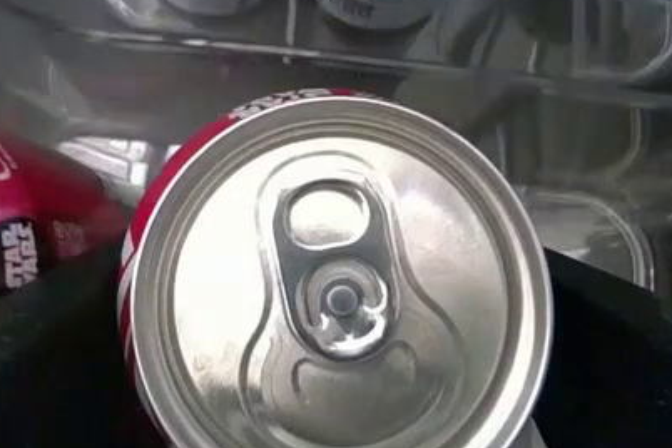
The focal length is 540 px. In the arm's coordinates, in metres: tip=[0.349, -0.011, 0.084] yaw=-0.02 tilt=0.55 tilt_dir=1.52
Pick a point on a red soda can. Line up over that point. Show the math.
Red soda can: at (336, 296)
Spot straight below the gripper: (324, 255)
Gap right in the image ≈ -0.002 m
Gap up in the image ≈ -0.007 m
Image right, in the arm's axes = (cos(yaw), sin(yaw)) = (cos(-0.02), sin(-0.02)) = (1.000, -0.020)
Image up, in the arm's axes = (-sin(yaw), cos(yaw)) = (0.020, 1.000)
Move = gap right * image right + gap up * image up = -0.002 * (1.000, -0.020) + (-0.007) * (0.020, 1.000) = (-0.002, -0.007) m
Target = tip + move = (0.349, -0.011) + (-0.002, -0.007) = (0.347, -0.018) m
Length of the move = sqrt((-0.002)^2 + (-0.007)^2) = 0.007 m
Lined up to begin with (within 0.02 m)? 0.007 < 0.02, so yes
